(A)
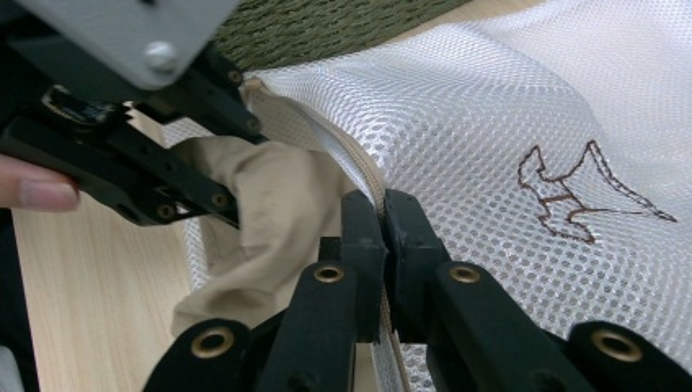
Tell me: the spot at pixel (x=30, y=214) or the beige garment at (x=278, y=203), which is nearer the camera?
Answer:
Checking the spot at pixel (x=30, y=214) against the beige garment at (x=278, y=203), the one with less depth is the beige garment at (x=278, y=203).
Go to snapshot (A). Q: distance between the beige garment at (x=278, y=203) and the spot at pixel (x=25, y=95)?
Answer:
The distance from the beige garment at (x=278, y=203) to the spot at pixel (x=25, y=95) is 0.084 meters.
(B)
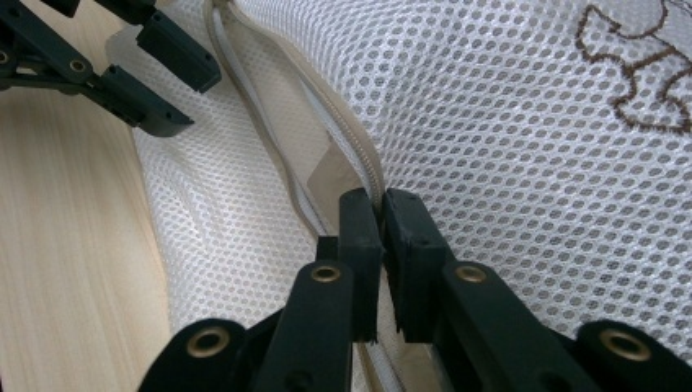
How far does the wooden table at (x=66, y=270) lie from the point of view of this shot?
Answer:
The wooden table at (x=66, y=270) sits 0.174 meters from the camera.
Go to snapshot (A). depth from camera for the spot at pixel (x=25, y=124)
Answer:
The spot at pixel (x=25, y=124) sits 0.098 meters from the camera.
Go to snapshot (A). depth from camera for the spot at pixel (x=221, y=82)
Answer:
The camera is separated from the spot at pixel (x=221, y=82) by 0.155 meters.
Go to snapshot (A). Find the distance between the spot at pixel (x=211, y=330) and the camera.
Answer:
The distance between the lens and the spot at pixel (x=211, y=330) is 0.060 meters.
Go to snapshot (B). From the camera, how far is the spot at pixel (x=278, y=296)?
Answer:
The z-distance from the camera to the spot at pixel (x=278, y=296) is 0.161 meters.
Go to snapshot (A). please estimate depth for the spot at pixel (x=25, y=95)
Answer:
The camera sees the spot at pixel (x=25, y=95) at a depth of 0.097 meters.
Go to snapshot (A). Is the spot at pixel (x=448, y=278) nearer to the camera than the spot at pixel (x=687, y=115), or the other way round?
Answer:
Of the spot at pixel (x=687, y=115) and the spot at pixel (x=448, y=278), the lower depth value goes to the spot at pixel (x=448, y=278).
